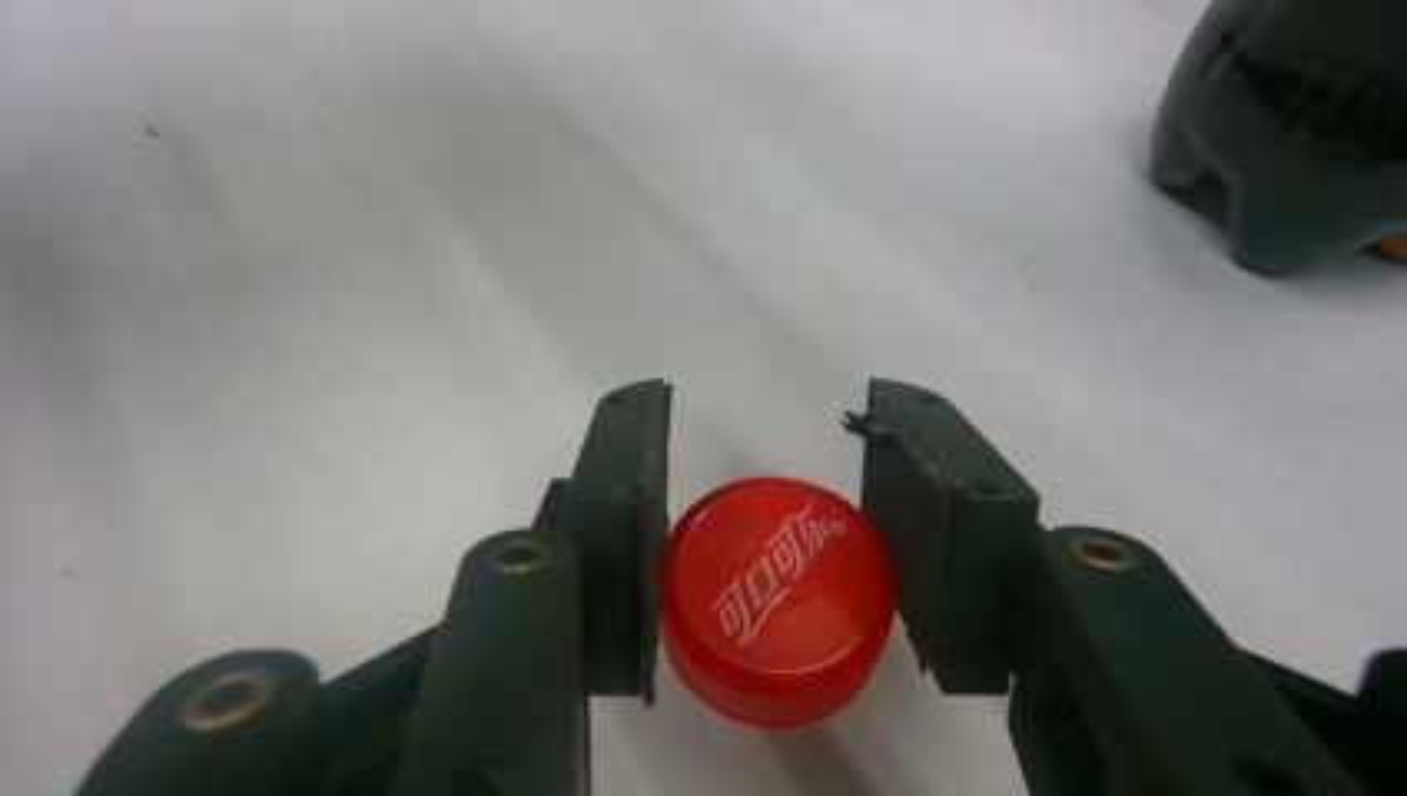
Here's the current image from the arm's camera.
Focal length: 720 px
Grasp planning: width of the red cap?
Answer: roughly 24 millimeters
